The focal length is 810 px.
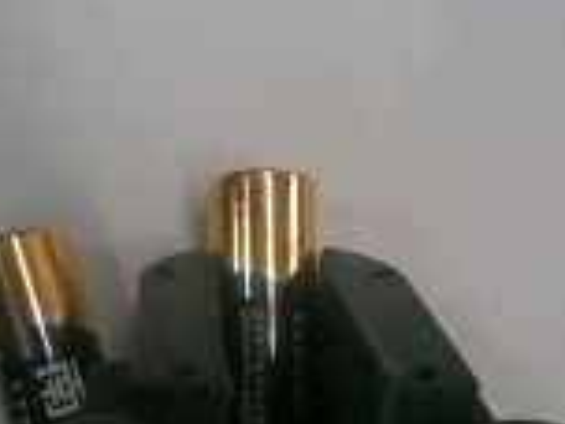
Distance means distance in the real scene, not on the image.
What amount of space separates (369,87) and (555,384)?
0.05 meters

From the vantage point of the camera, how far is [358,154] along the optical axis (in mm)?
120

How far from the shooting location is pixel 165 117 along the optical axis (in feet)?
0.39

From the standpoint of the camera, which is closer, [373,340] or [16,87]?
[373,340]

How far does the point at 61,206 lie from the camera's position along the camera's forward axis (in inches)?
4.49

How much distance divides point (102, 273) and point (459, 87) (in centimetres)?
5.8

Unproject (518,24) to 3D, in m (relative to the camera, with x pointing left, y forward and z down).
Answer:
(-0.034, 0.126, -0.027)

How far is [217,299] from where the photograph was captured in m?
0.09

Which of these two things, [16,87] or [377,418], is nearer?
[377,418]

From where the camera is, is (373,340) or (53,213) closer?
(373,340)

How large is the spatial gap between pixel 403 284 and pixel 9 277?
0.163 feet

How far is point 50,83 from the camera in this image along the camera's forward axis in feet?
0.39

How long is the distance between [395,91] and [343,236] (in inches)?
0.90

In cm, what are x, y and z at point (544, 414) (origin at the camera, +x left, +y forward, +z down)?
(-3.6, 11.4, 2.8)

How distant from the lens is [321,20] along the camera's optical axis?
0.12m

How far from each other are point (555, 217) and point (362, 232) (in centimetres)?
2.8

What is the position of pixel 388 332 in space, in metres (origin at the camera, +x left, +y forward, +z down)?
(-0.010, 0.080, 0.012)

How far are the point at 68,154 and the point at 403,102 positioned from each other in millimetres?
49

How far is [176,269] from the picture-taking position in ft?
0.30

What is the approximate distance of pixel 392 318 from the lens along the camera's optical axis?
0.08 meters

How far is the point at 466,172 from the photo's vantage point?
0.396ft
